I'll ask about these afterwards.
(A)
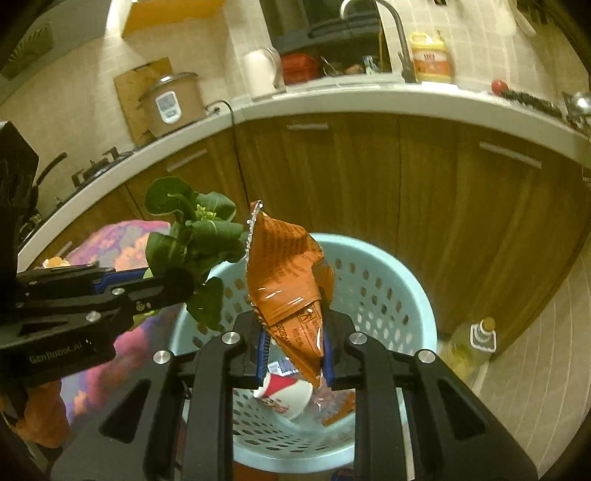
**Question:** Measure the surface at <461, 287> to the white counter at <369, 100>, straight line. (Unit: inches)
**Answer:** ~20.7 inches

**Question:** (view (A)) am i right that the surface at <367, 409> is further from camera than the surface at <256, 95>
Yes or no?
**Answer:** no

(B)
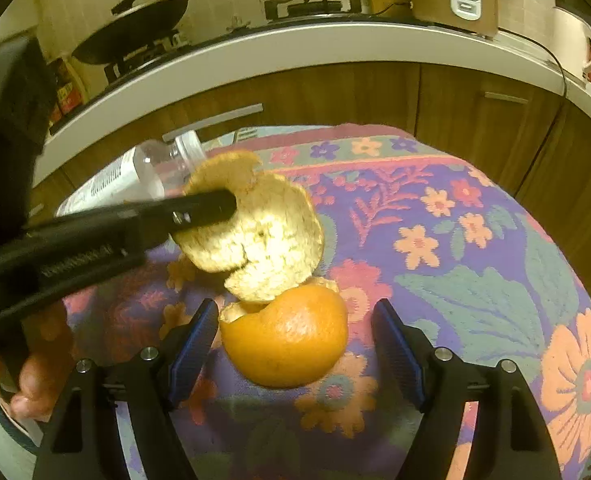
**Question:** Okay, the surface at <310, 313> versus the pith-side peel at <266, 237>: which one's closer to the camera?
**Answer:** the surface at <310, 313>

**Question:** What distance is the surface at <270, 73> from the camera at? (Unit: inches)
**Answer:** ~9.9 inches

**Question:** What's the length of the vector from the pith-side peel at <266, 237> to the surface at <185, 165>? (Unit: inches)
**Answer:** ~4.7 inches

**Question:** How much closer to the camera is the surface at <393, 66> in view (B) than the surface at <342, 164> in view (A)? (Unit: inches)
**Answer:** 12.0 inches

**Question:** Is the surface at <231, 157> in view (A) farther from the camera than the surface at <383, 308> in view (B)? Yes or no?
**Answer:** yes

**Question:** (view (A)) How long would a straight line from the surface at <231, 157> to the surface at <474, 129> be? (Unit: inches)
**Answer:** ~27.3 inches

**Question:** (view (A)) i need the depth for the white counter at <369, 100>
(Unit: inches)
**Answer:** ~15.4 inches

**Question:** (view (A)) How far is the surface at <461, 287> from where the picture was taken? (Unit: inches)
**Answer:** ~19.3 inches

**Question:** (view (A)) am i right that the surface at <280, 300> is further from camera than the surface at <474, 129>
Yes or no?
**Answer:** no

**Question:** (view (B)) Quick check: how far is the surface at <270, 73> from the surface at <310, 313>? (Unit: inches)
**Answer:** ~11.0 inches

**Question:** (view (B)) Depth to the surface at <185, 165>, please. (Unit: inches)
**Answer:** ~7.8 inches

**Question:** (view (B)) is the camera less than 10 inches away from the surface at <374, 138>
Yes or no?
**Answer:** yes

